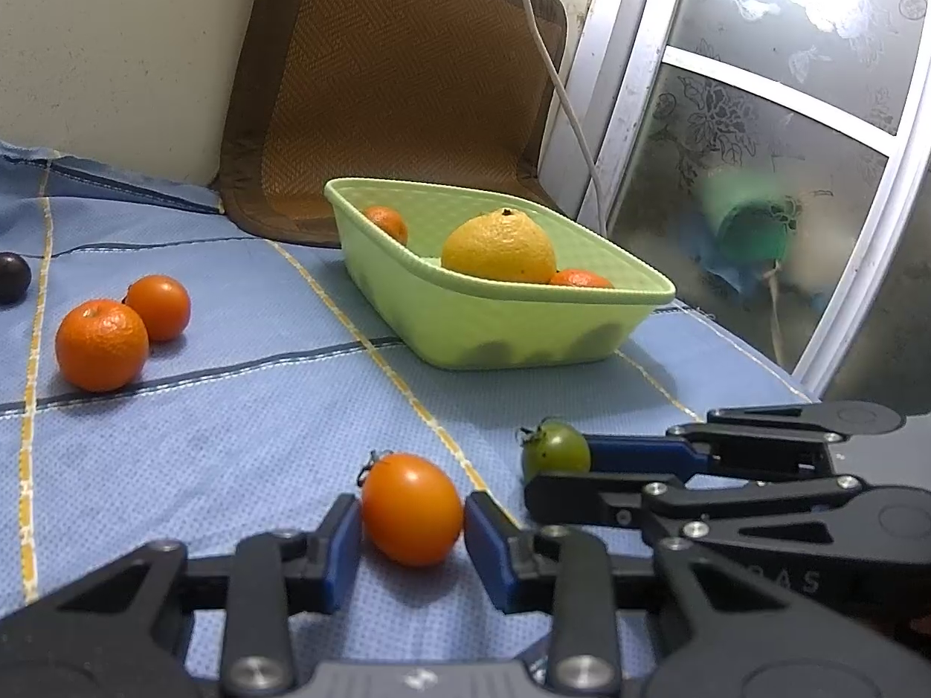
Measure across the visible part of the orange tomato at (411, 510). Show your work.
Physical size ~ 3.5 cm
Opposite edges: (404, 452), (419, 569)
Apparent size = sqrt((419 - 404)**2 + (569 - 452)**2) = 118 px
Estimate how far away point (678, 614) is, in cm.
7.5
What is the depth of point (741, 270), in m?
0.555
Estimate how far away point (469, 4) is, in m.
0.453
